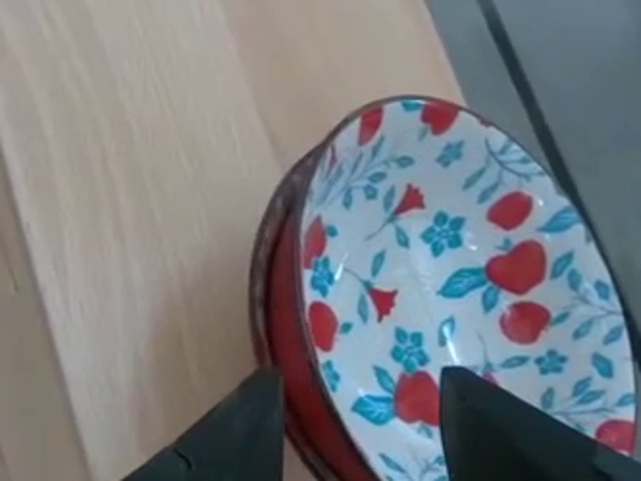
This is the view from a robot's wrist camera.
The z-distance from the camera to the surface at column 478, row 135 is 7.8 inches.
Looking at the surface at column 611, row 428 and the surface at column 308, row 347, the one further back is the surface at column 611, row 428.
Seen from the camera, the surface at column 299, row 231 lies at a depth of 5.8 inches.
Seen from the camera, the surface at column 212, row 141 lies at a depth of 9.0 inches.
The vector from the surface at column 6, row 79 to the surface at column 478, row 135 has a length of 5.9 inches.
